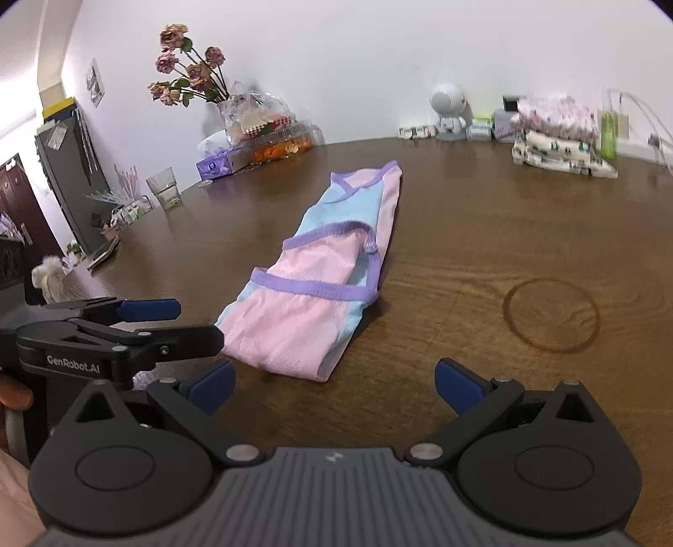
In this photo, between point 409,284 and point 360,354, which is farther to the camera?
point 409,284

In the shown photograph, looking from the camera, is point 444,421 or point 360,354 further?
point 360,354

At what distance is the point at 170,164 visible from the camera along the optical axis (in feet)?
4.898

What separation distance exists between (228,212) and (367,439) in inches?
20.25

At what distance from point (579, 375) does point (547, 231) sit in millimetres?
177

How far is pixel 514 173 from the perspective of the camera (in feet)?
1.305

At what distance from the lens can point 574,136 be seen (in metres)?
0.335

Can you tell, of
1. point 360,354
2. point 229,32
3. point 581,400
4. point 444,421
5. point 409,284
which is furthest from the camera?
point 229,32

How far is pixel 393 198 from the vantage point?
393 mm

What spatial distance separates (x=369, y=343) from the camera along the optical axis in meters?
0.218

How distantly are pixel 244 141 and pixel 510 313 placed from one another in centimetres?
85.6

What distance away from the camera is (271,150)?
0.848m

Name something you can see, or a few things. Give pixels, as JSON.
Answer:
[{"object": "glass", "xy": [164, 187]}]

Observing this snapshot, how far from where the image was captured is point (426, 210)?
360 mm

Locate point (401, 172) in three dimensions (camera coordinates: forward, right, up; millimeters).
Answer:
(468, 102, 176)

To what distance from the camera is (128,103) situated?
139.3cm

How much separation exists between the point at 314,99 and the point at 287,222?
59.5cm

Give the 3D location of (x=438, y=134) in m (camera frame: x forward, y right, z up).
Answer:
(0.657, 0.239, 0.355)
